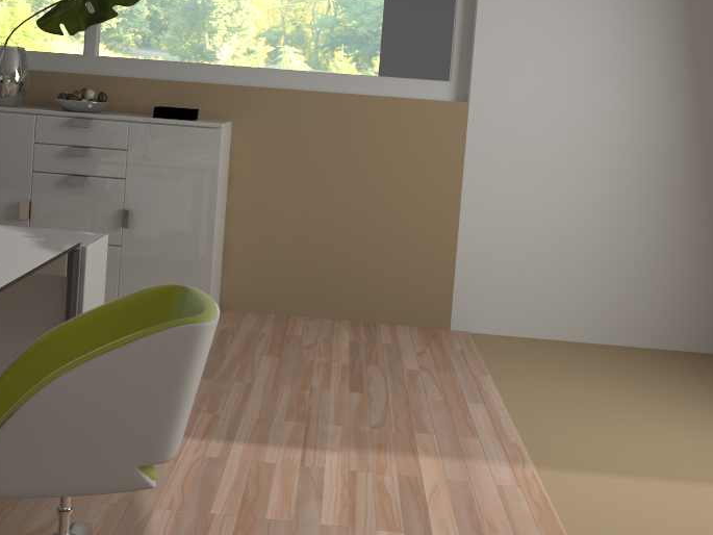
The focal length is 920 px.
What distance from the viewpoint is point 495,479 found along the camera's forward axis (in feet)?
11.2

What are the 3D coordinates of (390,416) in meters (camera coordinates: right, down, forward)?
(0.14, 0.60, 3.92)

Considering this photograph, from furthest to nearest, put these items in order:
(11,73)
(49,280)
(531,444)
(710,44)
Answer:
(710,44)
(11,73)
(531,444)
(49,280)

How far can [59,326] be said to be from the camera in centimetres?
227

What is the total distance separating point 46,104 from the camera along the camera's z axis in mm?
5122

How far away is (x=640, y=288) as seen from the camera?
17.5 ft

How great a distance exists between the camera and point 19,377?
7.41 ft

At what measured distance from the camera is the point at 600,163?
5.21 metres

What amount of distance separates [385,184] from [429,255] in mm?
475

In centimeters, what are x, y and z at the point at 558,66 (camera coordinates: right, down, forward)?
(113, -112, 510)

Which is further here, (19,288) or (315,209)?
(315,209)

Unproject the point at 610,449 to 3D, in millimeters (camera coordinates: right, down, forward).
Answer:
(993, 699, 3819)

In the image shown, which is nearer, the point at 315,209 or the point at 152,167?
the point at 152,167

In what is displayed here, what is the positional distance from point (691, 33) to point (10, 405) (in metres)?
4.22

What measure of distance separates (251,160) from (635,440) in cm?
250

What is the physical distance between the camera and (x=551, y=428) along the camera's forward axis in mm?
3982

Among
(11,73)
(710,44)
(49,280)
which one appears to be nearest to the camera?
(49,280)

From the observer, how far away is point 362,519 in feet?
9.87

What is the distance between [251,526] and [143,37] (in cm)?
322

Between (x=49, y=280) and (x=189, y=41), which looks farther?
(x=189, y=41)

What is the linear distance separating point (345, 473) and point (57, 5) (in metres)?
3.10

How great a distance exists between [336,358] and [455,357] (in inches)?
25.1

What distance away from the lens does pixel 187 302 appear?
89.4 inches
